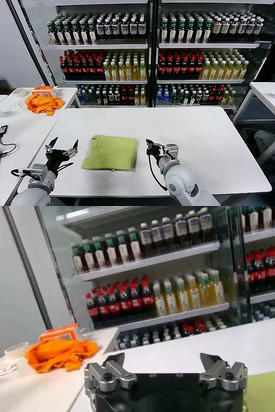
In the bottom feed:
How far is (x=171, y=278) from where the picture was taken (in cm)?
123.8

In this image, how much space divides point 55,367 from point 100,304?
0.554 meters

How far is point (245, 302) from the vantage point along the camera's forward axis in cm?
97.5

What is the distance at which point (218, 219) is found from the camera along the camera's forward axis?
0.972 meters

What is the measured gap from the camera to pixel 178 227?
1.042 metres

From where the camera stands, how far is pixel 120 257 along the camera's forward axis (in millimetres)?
1129

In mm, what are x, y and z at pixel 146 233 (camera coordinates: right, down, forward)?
(53, -431, 1063)

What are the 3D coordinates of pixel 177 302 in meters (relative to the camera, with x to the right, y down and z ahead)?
(0.252, -0.040, 1.134)

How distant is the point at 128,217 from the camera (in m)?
1.308

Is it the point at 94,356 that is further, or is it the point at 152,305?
the point at 152,305

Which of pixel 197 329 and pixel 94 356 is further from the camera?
pixel 197 329

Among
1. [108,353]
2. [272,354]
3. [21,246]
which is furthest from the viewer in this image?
[21,246]

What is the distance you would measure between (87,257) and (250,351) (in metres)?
0.985

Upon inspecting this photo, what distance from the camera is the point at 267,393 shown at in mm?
310

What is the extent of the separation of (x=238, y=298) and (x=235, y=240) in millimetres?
308

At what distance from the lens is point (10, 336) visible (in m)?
1.918

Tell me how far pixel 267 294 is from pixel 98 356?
1.003 m

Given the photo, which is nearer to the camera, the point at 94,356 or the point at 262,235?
the point at 94,356

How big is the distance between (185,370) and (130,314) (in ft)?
2.435

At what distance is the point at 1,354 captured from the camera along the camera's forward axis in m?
1.975

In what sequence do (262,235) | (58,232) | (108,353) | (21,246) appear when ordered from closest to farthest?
(108,353), (262,235), (58,232), (21,246)

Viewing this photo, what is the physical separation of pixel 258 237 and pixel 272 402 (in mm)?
1004

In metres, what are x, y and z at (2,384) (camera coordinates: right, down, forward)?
(-0.447, 0.254, 0.643)
